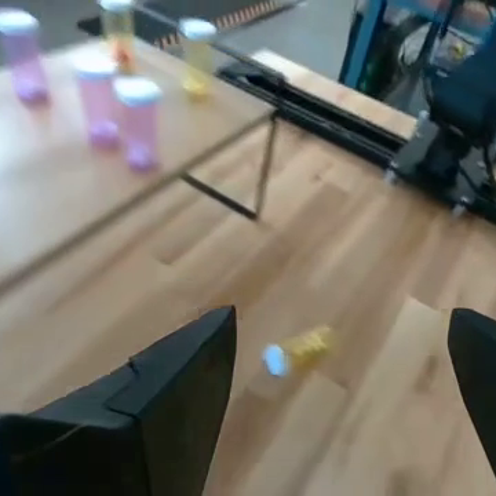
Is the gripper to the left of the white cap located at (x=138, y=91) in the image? Nope.
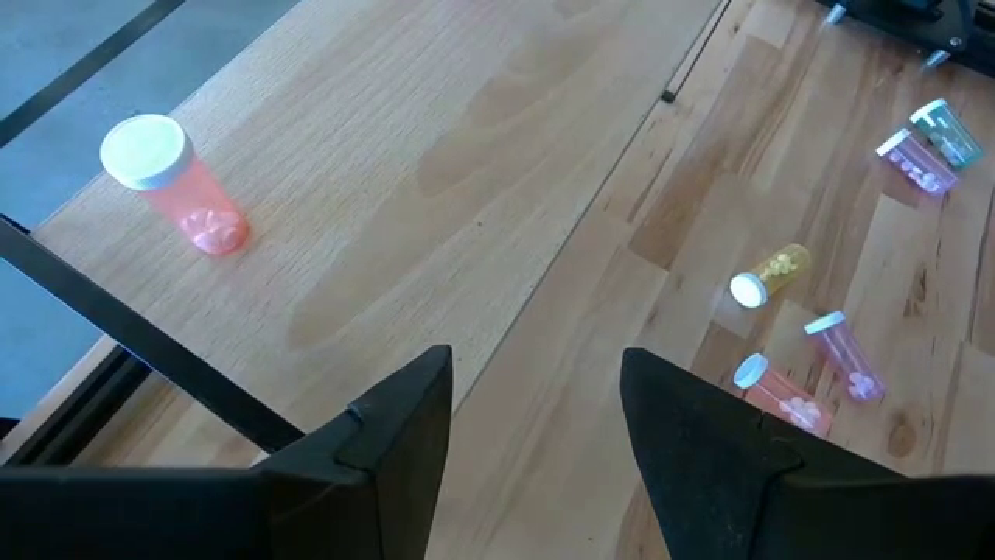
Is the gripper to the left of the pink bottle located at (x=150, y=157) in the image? Nope.
